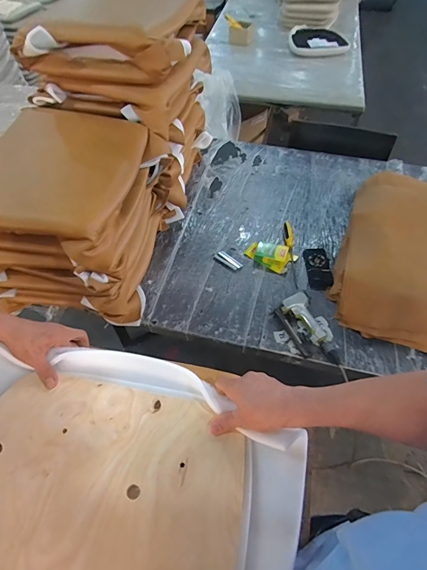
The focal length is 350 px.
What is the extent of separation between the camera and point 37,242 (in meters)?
0.920

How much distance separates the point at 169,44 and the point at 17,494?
108.5 cm

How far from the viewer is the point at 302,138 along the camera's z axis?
1.722m

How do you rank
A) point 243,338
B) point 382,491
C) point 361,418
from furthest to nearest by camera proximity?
1. point 382,491
2. point 243,338
3. point 361,418

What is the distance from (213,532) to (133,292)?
794mm

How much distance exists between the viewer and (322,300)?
3.755ft

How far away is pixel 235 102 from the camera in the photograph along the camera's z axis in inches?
86.02

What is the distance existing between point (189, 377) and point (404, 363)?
2.439ft

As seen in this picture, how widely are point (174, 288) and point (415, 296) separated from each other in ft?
2.449

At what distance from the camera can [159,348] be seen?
189.2cm

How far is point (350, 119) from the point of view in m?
2.230

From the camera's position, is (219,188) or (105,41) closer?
(105,41)

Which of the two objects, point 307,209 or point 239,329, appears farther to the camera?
point 307,209

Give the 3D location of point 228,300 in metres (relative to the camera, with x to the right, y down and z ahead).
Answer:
(0.050, 0.052, 1.160)

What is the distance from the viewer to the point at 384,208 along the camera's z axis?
1.218 m

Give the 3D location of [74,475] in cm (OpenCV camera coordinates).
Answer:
(-20.1, 27.5, 50.1)

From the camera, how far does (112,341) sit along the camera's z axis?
1798mm

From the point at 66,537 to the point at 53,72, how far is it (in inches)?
45.37

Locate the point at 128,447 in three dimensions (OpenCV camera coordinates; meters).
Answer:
(-0.130, 0.248, 0.528)

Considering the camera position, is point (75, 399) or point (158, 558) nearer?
point (158, 558)

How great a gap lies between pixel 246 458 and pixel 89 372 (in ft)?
0.984

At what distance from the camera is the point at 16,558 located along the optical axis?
0.448 metres

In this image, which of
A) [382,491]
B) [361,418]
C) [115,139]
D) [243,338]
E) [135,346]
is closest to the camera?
[361,418]
